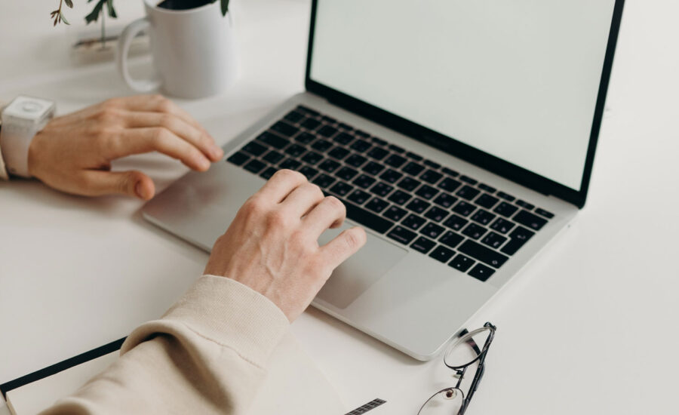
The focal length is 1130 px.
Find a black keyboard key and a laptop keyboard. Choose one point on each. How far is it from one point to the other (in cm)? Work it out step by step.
Black keyboard key: at (483, 253), depth ≈ 86.5 cm
Laptop keyboard: at (399, 192), depth ≈ 92.5 cm
Difference across the image ≈ 7.7 cm
Depth difference = 92.5 - 86.5 = 6.0 cm
Distance = √(difference across the image² + depth difference²) = √(7.7² + 6.0²) = 9.8 cm
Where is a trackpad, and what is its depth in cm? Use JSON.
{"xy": [358, 268], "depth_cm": 86.2}
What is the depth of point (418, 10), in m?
0.930
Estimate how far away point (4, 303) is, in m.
0.851
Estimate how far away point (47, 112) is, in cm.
97.2
